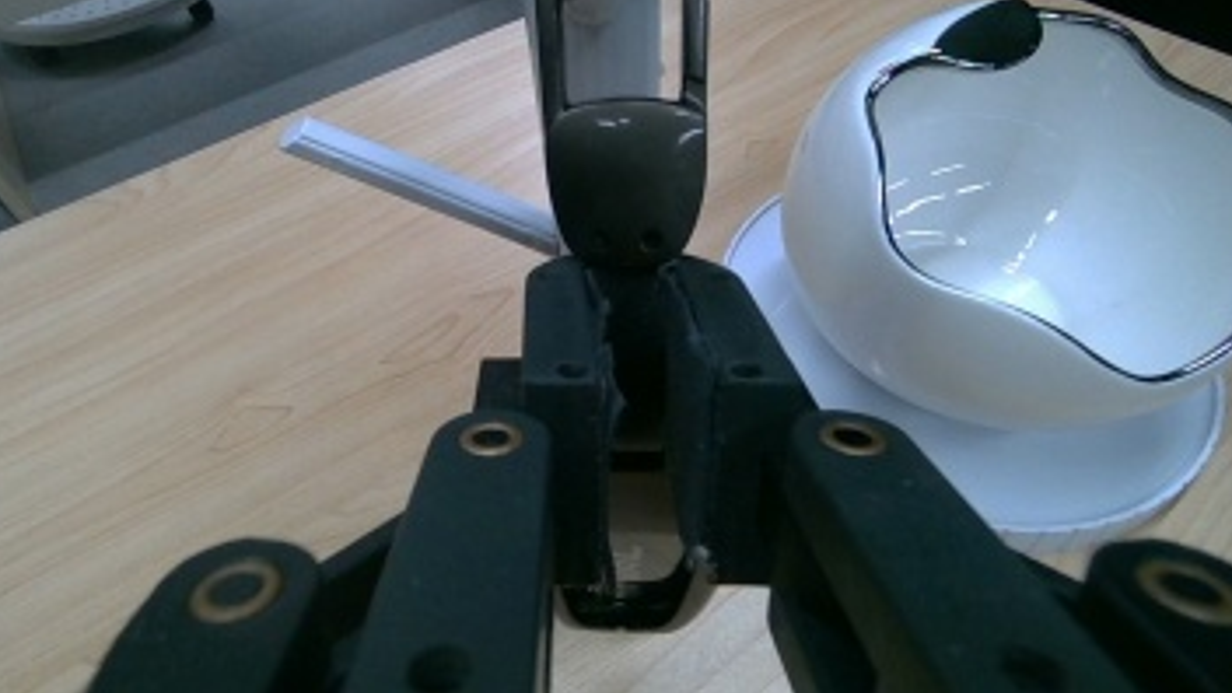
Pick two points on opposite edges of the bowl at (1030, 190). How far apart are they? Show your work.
Physical size ~ 12.0 cm
Opposite edges: (1029, 5), (1029, 425)
Apparent size = 425 - 5 = 420 px
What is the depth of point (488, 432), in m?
0.075
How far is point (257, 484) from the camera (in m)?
0.268
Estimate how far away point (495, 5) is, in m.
1.682
